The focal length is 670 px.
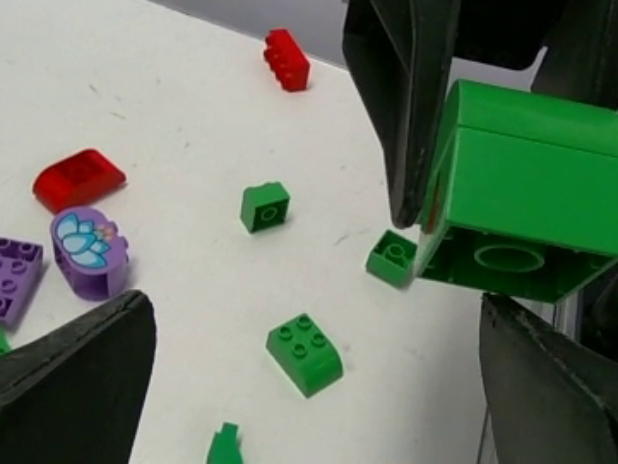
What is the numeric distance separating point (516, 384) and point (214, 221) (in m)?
0.440

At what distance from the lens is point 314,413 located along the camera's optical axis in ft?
1.450

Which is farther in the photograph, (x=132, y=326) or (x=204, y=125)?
(x=204, y=125)

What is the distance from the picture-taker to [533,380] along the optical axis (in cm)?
10.6

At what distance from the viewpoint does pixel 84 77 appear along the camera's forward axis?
63.0cm

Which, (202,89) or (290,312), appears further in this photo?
(202,89)

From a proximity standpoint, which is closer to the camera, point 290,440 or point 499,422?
point 499,422

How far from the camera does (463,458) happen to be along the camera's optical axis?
0.439m

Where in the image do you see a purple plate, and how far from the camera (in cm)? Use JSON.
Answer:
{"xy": [0, 281], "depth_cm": 44.1}

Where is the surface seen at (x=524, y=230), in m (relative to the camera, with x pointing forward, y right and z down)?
(0.114, 0.037, 0.000)

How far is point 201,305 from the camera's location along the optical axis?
483 millimetres

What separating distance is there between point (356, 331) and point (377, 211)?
12.9cm

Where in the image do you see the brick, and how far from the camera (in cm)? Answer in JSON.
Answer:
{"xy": [522, 184], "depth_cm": 11.7}

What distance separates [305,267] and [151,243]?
0.118m

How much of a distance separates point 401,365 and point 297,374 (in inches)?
3.17

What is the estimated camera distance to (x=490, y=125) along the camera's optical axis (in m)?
0.121

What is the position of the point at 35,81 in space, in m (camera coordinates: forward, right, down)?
(0.615, -0.247, -0.136)

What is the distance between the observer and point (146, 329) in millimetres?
146

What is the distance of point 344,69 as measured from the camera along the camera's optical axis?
73.5cm
